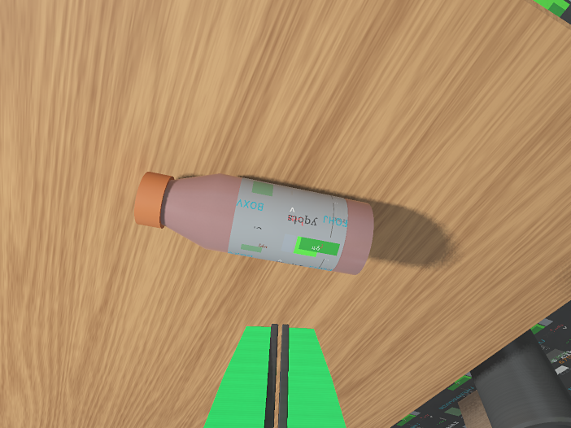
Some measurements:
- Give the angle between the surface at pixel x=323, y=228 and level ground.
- 43°.
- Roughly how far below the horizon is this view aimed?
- 53°.
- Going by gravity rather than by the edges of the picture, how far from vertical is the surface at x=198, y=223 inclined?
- 65°.
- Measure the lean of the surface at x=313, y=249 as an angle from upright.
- 80°.
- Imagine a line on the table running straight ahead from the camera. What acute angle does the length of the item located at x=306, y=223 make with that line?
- 79°.
